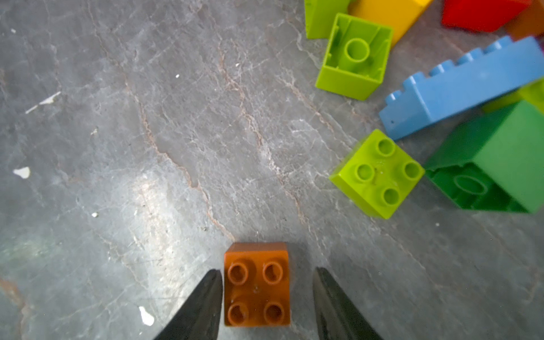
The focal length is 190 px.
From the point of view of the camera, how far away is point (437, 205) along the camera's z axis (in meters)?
0.113

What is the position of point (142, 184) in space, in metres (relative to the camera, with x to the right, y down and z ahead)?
(-0.078, 0.009, 0.119)

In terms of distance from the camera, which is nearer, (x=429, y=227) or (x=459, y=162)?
(x=459, y=162)

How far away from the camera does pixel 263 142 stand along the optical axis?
120mm

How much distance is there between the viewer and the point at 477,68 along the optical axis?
0.090 metres

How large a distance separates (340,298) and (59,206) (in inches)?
6.51

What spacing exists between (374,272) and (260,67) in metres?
0.136

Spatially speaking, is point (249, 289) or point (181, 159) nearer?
point (249, 289)

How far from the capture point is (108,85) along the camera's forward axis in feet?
0.421

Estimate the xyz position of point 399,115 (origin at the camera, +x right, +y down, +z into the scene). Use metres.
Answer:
(0.073, -0.027, 0.104)

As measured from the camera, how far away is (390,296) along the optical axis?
107 mm

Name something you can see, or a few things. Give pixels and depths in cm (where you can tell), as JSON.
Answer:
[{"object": "dark green brick", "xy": [499, 158]}, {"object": "lime square brick", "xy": [376, 173], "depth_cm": 9.7}, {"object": "blue oblong brick", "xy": [465, 88], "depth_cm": 8.9}]

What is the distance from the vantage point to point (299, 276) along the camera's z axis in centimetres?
10.9

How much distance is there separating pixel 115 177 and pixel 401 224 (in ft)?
0.580

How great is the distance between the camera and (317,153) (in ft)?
0.388

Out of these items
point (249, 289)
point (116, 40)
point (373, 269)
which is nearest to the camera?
point (249, 289)

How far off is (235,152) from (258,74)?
5.2 cm

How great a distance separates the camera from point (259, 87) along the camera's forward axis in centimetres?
12.5
